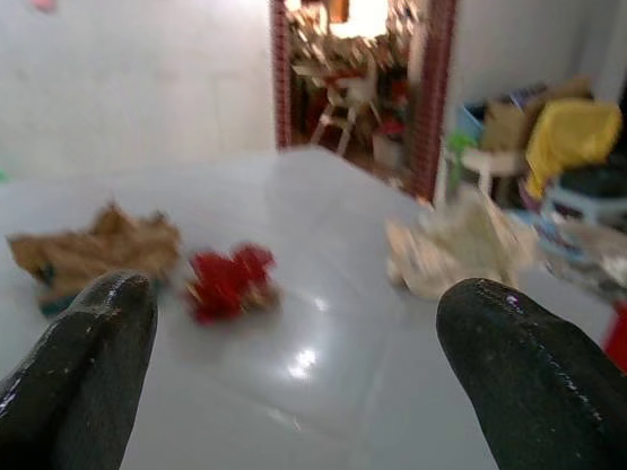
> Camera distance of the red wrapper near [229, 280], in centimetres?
33.1
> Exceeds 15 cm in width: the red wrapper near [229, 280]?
no
